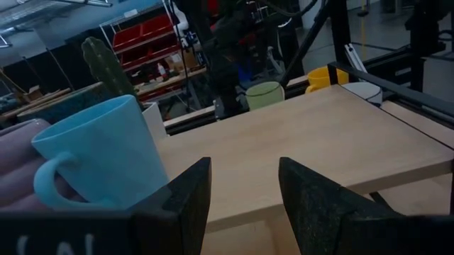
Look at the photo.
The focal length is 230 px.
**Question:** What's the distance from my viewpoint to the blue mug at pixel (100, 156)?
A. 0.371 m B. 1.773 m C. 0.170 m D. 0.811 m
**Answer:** C. 0.170 m

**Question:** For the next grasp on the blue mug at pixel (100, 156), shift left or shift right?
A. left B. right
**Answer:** A. left

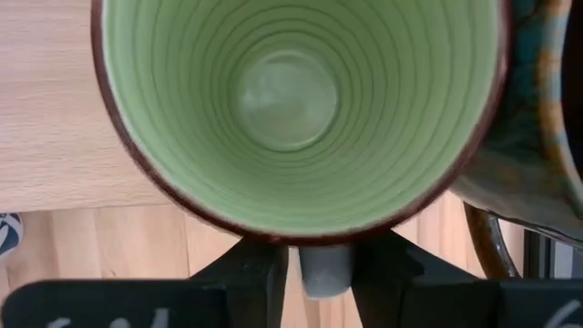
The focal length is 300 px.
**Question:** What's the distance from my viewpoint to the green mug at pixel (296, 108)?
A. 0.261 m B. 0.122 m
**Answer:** B. 0.122 m

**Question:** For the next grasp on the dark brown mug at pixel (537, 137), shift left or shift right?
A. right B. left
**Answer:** A. right

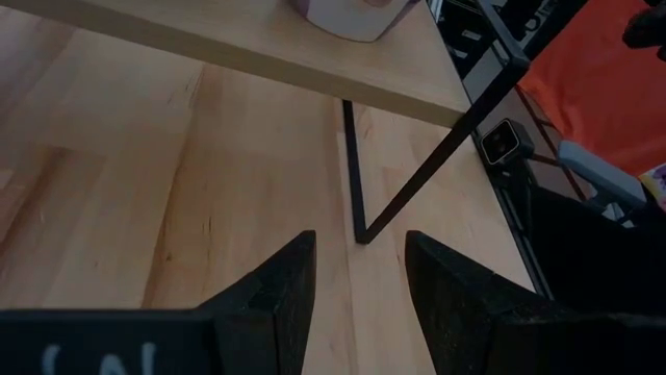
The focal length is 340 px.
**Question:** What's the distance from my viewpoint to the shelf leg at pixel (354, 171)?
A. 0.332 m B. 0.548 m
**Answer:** A. 0.332 m

